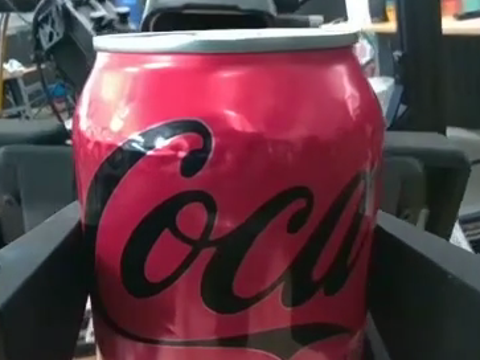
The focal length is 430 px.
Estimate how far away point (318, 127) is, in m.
0.068
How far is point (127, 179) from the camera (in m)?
0.072
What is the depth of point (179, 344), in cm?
7.8
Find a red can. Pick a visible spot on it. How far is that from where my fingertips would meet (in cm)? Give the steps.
Where the fingertips would meet: pixel (224, 221), depth ≈ 11.0 cm
Red can: pixel (229, 122), depth ≈ 6.6 cm
Ahead = object depth − fingertip depth = 6.6 − 11.0 = -4.4 cm
Right of the fingertips ≈ -0.3 cm
Down from the fingertips ≈ -2.3 cm
Distance = √(ahead² + right² + down²) = √((-4.4)² + (-0.3)² + (-2.3)²) = 5.0 cm
